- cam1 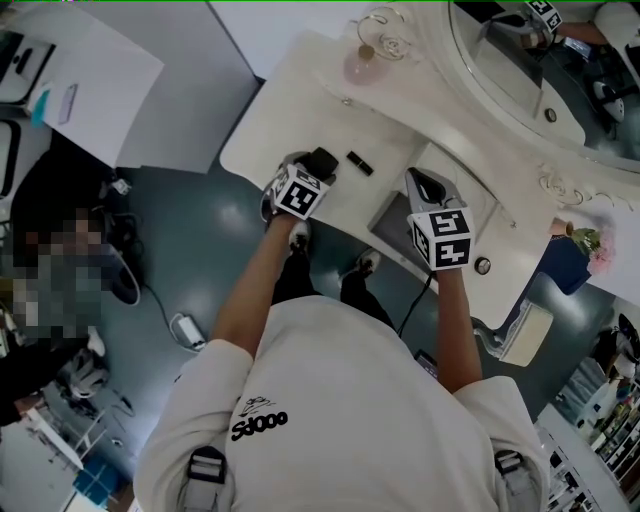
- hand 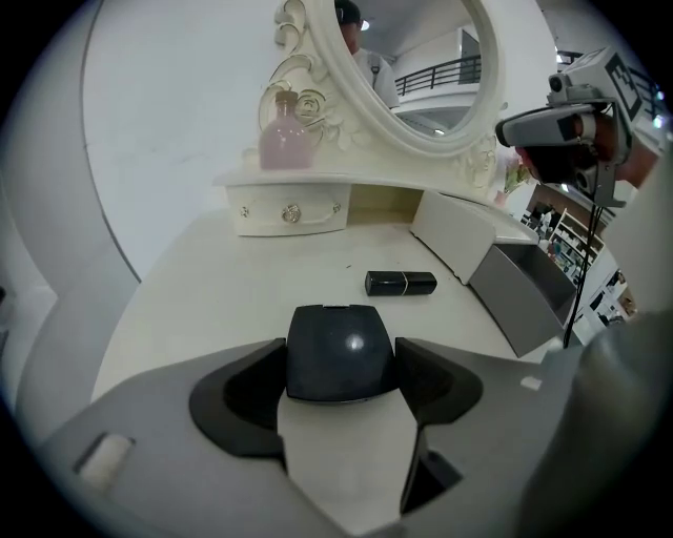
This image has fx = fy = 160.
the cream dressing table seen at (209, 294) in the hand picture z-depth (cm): 13.0
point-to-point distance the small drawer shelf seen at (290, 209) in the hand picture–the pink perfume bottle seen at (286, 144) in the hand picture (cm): 8.6
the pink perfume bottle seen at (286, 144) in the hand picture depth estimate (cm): 16.8
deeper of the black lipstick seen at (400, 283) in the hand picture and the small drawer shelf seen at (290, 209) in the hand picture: small drawer shelf
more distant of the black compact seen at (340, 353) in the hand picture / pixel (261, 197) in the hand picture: pixel (261, 197) in the hand picture
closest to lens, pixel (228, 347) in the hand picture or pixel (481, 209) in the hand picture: pixel (228, 347) in the hand picture
